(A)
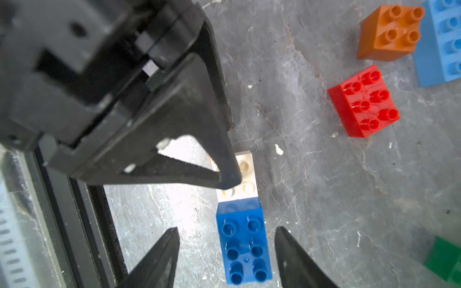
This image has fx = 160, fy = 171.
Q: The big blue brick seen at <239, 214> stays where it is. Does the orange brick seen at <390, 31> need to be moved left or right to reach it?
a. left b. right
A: a
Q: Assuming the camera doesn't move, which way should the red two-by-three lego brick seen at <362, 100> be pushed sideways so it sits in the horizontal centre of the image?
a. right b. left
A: b
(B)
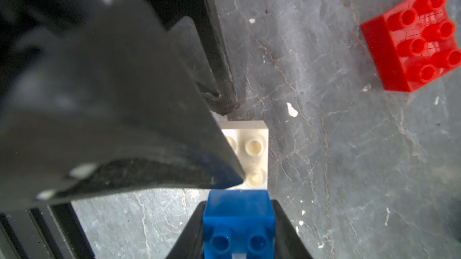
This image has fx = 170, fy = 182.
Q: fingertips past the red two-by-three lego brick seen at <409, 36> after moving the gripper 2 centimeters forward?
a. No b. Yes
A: a
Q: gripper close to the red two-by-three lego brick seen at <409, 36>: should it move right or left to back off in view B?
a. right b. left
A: b
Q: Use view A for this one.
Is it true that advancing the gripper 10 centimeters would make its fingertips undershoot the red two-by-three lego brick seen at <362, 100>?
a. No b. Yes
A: a
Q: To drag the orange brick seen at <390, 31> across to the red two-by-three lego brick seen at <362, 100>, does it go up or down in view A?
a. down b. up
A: a
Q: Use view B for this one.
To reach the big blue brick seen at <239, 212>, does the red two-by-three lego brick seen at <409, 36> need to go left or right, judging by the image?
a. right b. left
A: b
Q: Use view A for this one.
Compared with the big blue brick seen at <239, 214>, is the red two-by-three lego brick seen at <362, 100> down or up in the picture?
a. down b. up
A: b
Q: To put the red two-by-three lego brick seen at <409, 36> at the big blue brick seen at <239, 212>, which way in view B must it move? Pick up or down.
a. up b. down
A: b
